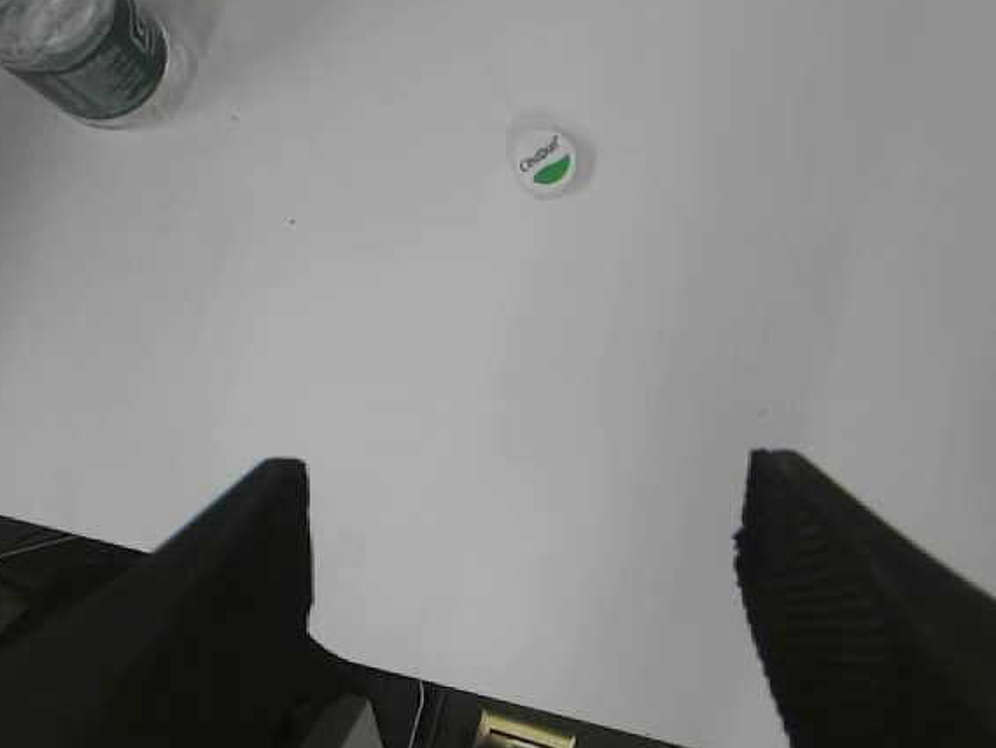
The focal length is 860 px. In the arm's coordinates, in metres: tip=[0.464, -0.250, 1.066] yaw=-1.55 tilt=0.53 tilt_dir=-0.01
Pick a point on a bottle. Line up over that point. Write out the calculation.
Bottle: at (56, 20)
Going straight down, the gripper lands at: (508, 456)
Error right in the image ≈ -0.169 m
Error up in the image ≈ 0.166 m
Image right, in the arm's axes = (cos(yaw), sin(yaw)) = (cos(-1.55), sin(-1.55)) = (0.021, -1.000)
Image up, in the arm's axes = (-sin(yaw), cos(yaw)) = (1.000, 0.021)
Move = error right × image right + error up × image up = -0.169 × (0.021, -1.000) + 0.166 × (1.000, 0.021) = (0.162, 0.172) m
New position = tip + move = (0.464, -0.250) + (0.162, 0.172) = (0.626, -0.078) m
Length of the move = √(0.162² + 0.172²) = 0.236 m
Lined up already (within 0.02 m)? 0.236 ≥ 0.02, so no
